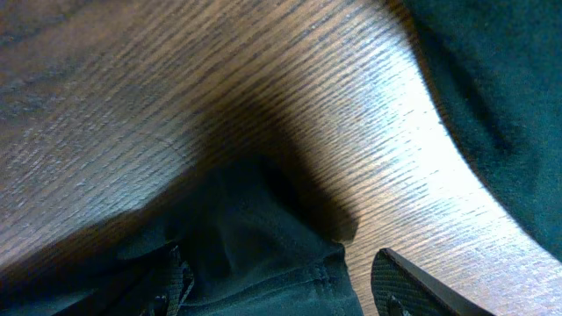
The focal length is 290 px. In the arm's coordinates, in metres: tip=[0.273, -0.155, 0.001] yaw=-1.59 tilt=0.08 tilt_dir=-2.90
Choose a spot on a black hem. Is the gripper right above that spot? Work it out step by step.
Black hem: at (262, 246)
Spot straight below the gripper: (277, 259)
Offset right in the picture ≈ -0.005 m
Offset up in the picture ≈ 0.005 m
Picture right, in the arm's axes = (cos(yaw), sin(yaw)) = (cos(-1.59), sin(-1.59)) = (-0.019, -1.000)
Picture up, in the arm's axes = (-sin(yaw), cos(yaw)) = (1.000, -0.019)
Move = offset right × picture right + offset up × picture up = -0.005 × (-0.019, -1.000) + 0.005 × (1.000, -0.019) = (0.005, 0.005) m
Goal = tip + move = (0.273, -0.155) + (0.005, 0.005) = (0.278, -0.150) m
Distance to move = √(0.005² + 0.005²) = 0.007 m
Lined up (within 0.02 m)? 0.007 < 0.02, so yes
